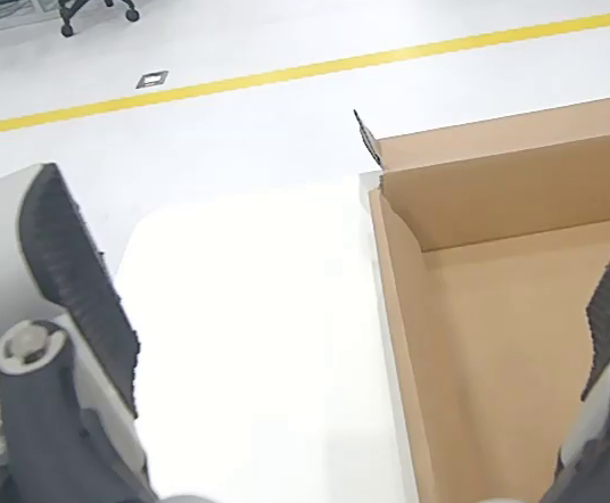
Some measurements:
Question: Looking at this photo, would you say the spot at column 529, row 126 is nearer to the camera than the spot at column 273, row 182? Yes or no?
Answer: Yes.

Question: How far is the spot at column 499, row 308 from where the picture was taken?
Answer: 1.2 ft.

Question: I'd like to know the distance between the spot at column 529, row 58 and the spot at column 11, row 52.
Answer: 8.9 ft.

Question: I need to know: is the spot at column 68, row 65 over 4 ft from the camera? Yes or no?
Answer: Yes.

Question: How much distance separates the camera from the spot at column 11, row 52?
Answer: 9.7 ft.

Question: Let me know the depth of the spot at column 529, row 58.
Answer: 6.1 ft.

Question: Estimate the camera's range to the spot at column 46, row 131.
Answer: 7.5 ft.

